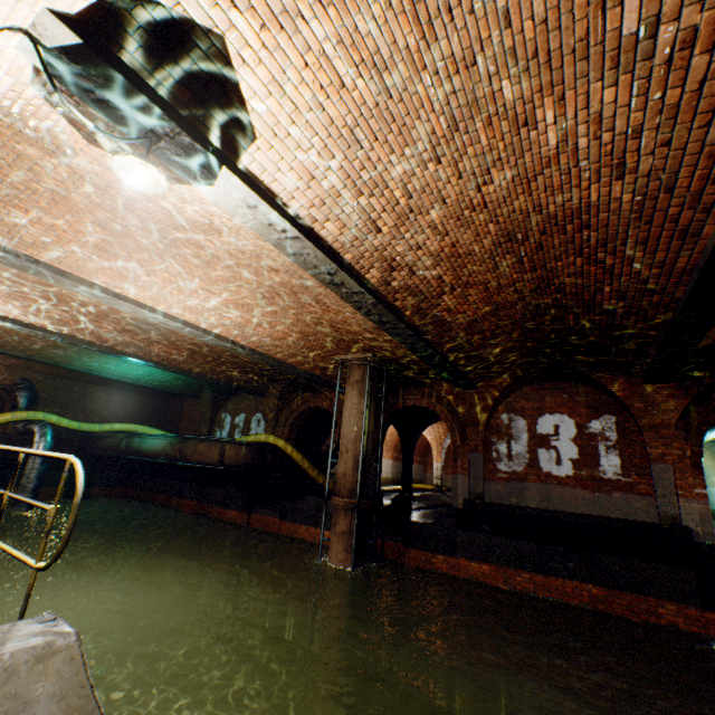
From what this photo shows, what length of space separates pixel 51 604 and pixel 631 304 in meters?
22.0

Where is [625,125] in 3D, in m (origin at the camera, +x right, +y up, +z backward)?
(2.46, 2.14, -3.29)

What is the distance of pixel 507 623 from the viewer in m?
8.96

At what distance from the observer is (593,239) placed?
4.90 meters

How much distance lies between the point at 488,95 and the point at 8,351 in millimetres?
17540

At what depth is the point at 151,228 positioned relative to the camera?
18.8ft

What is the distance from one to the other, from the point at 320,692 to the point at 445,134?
38.6 feet

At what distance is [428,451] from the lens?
3375 centimetres

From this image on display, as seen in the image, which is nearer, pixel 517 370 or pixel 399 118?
pixel 399 118

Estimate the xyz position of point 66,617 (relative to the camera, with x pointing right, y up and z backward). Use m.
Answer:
(-11.37, -10.14, -13.96)

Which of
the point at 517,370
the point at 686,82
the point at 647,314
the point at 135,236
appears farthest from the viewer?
the point at 517,370

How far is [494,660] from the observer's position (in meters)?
8.88

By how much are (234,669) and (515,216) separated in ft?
47.5

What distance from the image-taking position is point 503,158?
3887 millimetres

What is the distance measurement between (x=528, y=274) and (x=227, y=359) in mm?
10601

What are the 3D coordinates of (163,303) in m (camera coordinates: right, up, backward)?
(-4.30, 1.20, -7.93)

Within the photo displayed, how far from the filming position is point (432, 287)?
645 cm

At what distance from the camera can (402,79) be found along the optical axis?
10.5 feet

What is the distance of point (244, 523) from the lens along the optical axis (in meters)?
14.3

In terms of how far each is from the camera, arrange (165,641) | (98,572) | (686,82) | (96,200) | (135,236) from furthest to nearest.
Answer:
(98,572), (165,641), (135,236), (96,200), (686,82)

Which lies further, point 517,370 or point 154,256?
point 517,370

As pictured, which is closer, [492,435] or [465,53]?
[465,53]

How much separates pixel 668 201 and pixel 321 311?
5974 millimetres
